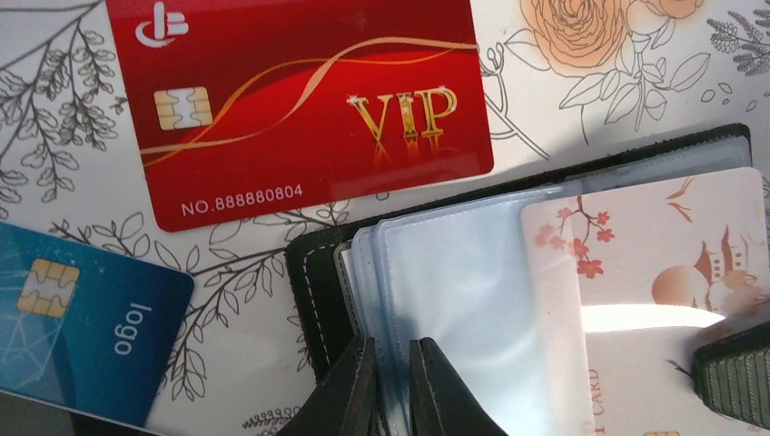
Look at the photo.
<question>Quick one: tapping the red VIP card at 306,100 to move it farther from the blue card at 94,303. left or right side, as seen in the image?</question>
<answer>Left.</answer>
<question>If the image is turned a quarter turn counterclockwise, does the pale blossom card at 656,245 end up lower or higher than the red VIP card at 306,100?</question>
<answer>Higher.</answer>
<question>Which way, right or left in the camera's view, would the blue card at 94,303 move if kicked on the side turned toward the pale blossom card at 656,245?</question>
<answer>Left.</answer>
